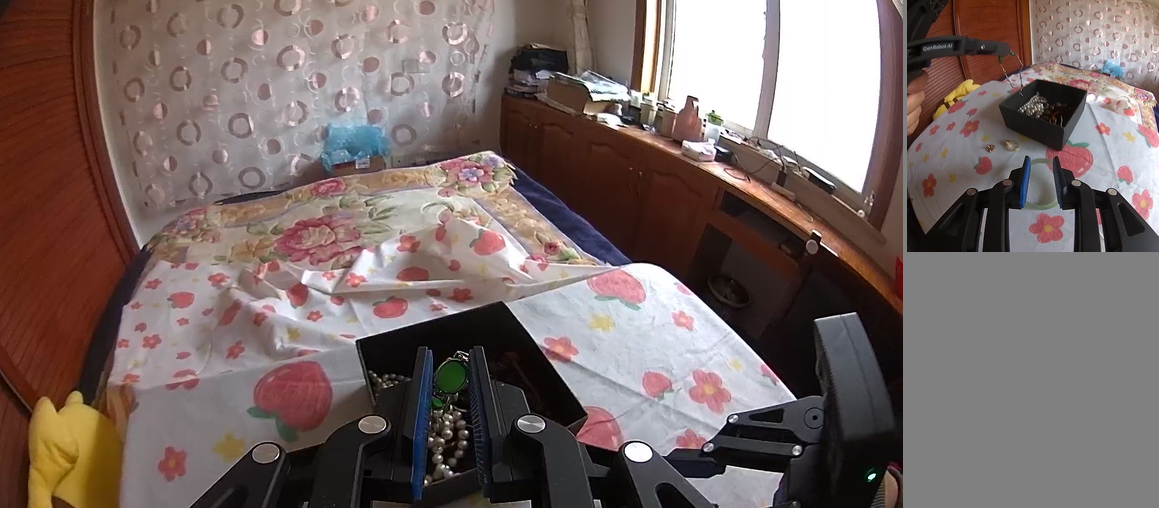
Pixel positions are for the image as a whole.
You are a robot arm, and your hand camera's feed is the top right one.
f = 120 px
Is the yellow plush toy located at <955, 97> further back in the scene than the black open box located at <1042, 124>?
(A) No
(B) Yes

B

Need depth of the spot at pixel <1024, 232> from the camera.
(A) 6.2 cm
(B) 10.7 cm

B

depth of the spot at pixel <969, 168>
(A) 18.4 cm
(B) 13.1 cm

A

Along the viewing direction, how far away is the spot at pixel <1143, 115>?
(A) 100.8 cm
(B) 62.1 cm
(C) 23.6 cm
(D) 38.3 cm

B

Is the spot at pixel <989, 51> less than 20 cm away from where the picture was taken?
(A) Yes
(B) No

A

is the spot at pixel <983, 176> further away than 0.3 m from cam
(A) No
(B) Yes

A

